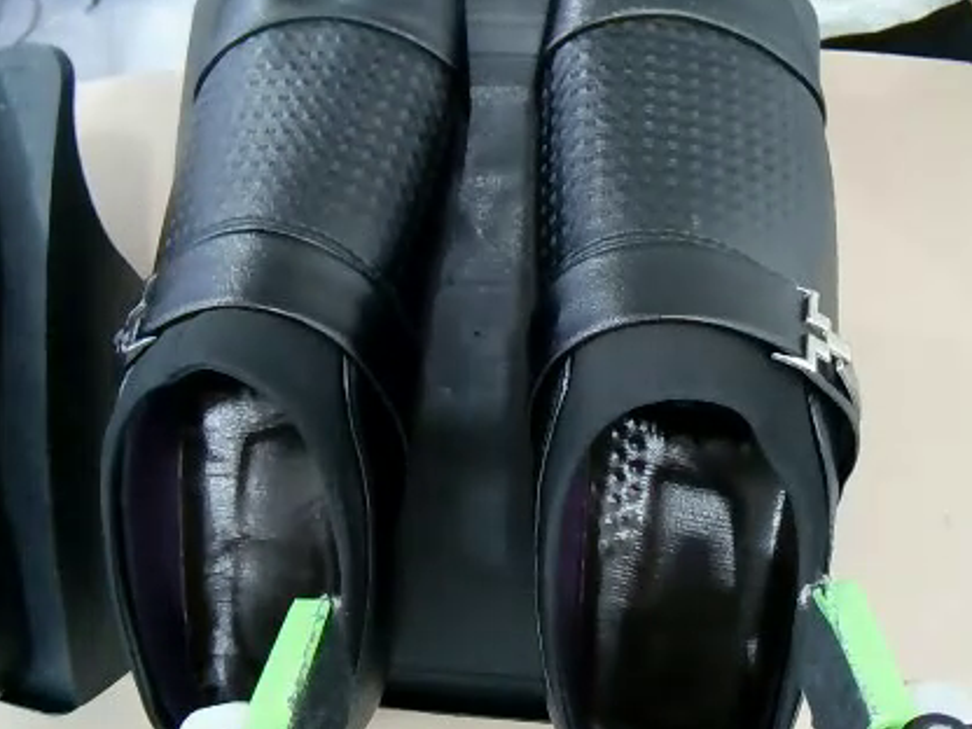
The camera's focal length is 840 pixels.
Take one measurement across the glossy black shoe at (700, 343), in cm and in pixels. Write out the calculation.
True size ≈ 6.5 cm
Edges: (538, 343), (837, 343)
Size in pixels = 837 − 538 = 299 px
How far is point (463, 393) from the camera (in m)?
0.264
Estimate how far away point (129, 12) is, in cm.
145.6
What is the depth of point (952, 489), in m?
0.337
